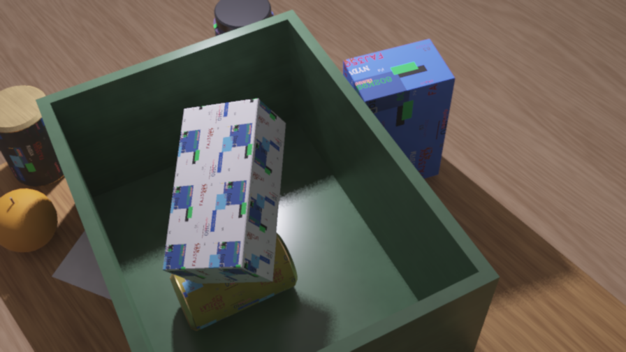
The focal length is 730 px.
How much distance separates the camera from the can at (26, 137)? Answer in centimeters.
Estimated at 83.8 centimeters.
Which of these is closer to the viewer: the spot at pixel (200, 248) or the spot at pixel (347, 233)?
The spot at pixel (200, 248), I think.
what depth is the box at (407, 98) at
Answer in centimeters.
That's 77.3 centimeters.
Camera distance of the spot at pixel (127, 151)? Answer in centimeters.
Close to 86.4 centimeters.
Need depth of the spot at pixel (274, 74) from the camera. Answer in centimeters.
Depth: 88.7 centimeters.
